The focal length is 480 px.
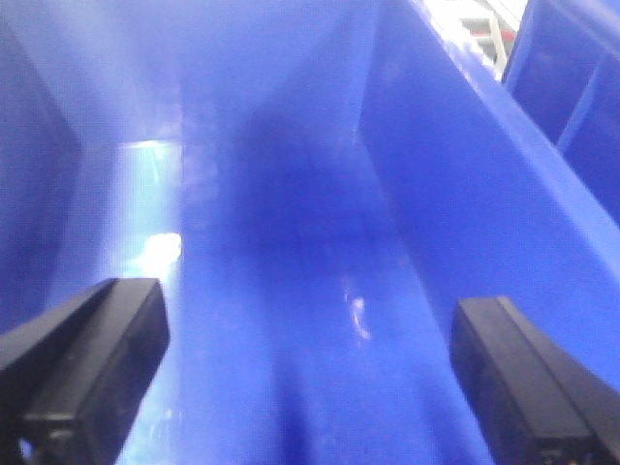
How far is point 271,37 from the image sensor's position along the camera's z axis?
0.43 meters

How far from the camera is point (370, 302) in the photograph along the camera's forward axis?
0.37 meters

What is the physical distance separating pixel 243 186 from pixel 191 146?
0.08m

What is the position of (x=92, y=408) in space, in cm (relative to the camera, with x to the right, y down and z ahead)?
(-3.3, 3.2, 7.7)

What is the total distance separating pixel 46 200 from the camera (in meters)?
0.42

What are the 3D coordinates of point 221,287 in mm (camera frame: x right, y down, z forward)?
(-61, 59, 376)

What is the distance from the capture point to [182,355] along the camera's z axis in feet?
1.10

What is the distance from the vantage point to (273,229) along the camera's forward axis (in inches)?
16.58

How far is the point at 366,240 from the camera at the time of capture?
0.41 meters

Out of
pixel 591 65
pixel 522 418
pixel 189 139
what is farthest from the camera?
pixel 189 139

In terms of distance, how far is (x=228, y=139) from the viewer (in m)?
0.50

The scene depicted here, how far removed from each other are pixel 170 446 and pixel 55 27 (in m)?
0.34

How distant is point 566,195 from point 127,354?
0.679 ft

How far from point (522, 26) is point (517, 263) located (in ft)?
0.95

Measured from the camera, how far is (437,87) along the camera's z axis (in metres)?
0.33

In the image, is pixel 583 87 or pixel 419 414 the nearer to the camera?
pixel 419 414

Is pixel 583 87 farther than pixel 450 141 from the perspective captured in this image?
Yes

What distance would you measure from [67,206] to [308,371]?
263 millimetres

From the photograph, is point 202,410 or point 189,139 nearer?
point 202,410

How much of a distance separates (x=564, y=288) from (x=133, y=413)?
0.663ft

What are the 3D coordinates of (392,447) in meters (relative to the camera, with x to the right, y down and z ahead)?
(0.058, 0.146, 0.299)

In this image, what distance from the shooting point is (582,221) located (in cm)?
21.2

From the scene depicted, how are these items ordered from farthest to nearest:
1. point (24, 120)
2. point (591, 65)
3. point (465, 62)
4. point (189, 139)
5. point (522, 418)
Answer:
1. point (189, 139)
2. point (24, 120)
3. point (591, 65)
4. point (465, 62)
5. point (522, 418)
